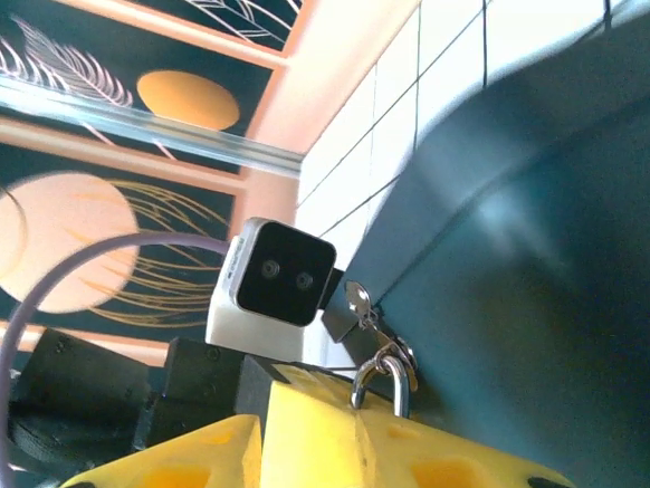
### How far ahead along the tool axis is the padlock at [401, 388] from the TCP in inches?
1.2

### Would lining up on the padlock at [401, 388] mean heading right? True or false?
True.

